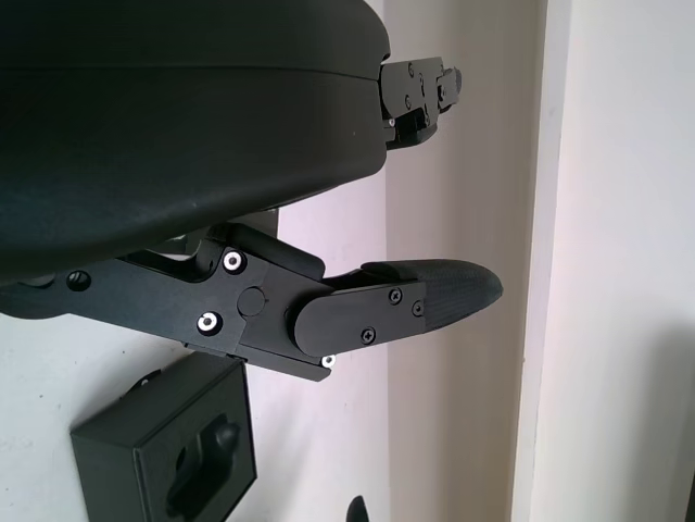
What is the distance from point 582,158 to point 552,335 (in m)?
0.260

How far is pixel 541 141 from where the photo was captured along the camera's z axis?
570 mm

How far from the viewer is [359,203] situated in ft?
1.664

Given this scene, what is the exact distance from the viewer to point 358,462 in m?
0.501

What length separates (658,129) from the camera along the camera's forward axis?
0.545 m

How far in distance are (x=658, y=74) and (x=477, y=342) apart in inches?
17.14

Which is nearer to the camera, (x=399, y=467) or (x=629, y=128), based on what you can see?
(x=629, y=128)

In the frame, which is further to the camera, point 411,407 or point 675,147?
point 411,407

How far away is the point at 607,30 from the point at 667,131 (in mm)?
150

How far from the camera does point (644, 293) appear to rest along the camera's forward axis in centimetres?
58.3

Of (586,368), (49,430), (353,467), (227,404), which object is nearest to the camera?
(49,430)

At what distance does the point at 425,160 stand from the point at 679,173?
33.1cm

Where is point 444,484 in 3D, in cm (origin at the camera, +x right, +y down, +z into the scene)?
(17.3, 39.9, 74.5)

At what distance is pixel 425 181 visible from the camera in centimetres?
66.4

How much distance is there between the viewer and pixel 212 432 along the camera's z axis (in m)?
0.227

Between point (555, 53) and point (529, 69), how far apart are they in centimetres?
3.9

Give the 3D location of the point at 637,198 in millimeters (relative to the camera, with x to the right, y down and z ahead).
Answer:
(391, -79, 566)

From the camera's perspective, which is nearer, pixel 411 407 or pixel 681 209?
pixel 681 209

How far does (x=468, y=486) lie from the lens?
0.728 m

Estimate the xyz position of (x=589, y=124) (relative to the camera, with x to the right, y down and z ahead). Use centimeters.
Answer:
(32.8, -17.9, 57.1)

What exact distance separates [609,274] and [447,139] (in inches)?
11.80

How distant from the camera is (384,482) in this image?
0.592 metres

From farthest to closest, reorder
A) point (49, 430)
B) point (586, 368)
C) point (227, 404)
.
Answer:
point (586, 368) > point (227, 404) > point (49, 430)
